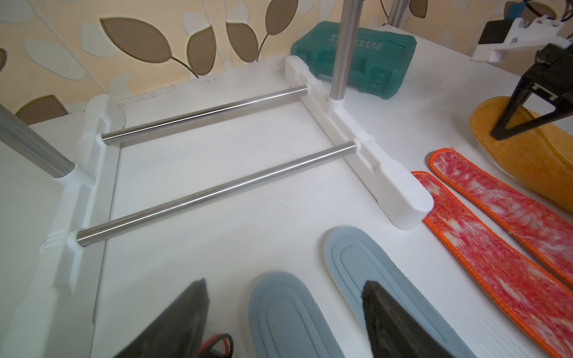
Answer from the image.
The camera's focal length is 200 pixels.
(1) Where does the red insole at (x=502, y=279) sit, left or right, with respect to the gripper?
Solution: Right.
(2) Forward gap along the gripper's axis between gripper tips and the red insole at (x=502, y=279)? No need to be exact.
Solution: 3 inches.
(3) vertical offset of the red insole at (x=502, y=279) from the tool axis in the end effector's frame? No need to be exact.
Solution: Down: 4 inches.
